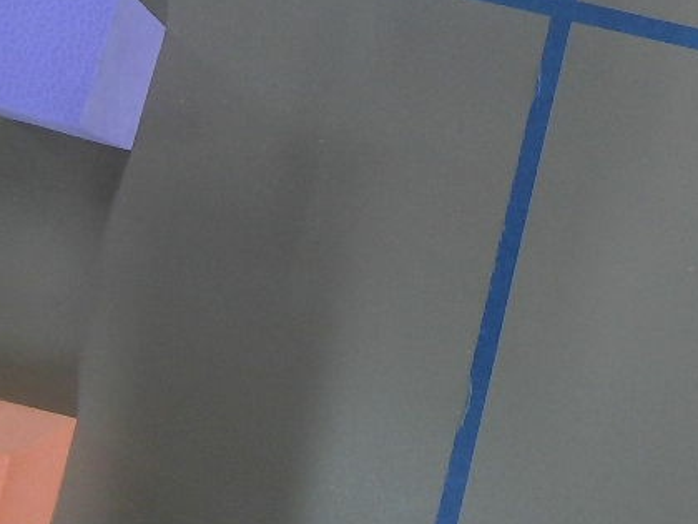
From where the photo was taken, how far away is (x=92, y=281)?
36.6 centimetres

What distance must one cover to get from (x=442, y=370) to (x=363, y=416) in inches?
1.69

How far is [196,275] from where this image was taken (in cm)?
36.4

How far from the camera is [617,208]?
0.35 m

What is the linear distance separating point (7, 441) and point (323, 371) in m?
0.13

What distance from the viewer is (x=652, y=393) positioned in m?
0.35

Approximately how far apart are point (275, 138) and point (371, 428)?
0.14m

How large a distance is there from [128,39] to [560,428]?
10.20 inches

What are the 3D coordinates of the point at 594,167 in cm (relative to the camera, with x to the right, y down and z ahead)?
(11.6, -4.5, 35.4)

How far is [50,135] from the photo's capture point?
36.6 centimetres

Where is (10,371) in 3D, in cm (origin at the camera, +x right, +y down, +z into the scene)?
(-15.6, 5.0, 36.9)

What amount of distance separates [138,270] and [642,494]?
257mm

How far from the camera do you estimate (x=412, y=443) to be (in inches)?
14.19

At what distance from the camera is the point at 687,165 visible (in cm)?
35.2

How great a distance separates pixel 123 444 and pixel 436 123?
0.682 feet

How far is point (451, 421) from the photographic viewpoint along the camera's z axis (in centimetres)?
35.9

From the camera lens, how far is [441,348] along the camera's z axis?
0.36 metres

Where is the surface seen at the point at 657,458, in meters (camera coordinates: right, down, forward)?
(0.144, 0.092, 0.355)
